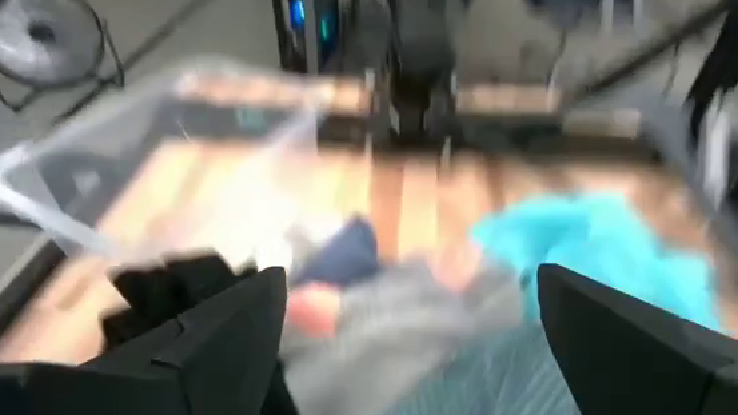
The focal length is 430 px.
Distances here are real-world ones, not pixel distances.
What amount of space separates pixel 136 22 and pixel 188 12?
0.351 metres

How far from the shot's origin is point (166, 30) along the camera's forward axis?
2.853m

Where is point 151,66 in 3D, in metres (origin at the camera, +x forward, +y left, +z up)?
(2.525, 1.261, 0.821)

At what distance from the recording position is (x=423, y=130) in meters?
0.603

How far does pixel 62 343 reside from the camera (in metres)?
0.395

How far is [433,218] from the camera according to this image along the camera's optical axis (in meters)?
0.508

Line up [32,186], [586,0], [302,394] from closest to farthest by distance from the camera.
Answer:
[302,394] → [32,186] → [586,0]

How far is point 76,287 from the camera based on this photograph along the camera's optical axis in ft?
1.451

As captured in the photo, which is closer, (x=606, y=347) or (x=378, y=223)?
(x=606, y=347)

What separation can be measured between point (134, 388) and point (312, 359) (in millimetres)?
260

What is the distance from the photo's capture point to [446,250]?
0.469 meters

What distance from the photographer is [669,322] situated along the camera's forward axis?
0.072 metres

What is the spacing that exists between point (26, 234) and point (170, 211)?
5.343 feet

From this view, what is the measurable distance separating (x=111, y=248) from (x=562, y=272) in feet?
0.942

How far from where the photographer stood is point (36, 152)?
1.192ft

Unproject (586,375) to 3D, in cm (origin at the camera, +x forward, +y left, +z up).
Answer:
(8.6, -4.4, -3.4)

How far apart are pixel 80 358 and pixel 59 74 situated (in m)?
2.549

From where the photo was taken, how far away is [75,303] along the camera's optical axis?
42.7 centimetres

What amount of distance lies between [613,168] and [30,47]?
2.770 meters

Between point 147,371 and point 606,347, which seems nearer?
point 147,371

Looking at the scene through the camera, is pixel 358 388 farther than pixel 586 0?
No

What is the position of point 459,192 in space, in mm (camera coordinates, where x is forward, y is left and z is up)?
(540, -114, 18)

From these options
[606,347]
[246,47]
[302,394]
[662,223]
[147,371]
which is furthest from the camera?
[246,47]
